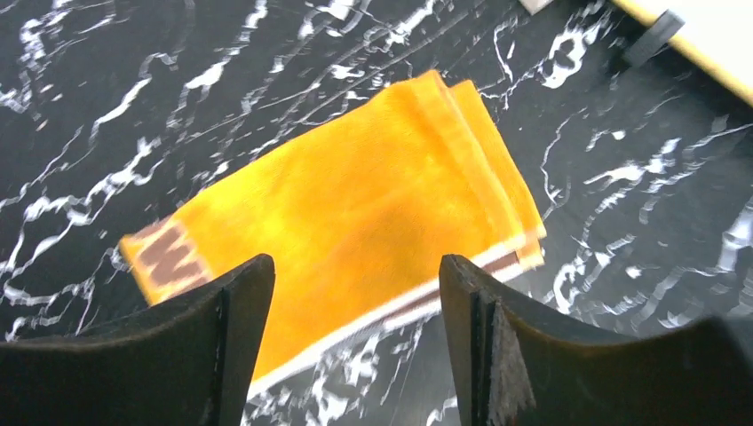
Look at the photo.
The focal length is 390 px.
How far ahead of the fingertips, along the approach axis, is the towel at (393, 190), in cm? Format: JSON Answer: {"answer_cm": 9.0}
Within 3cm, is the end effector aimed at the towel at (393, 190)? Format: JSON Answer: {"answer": false}
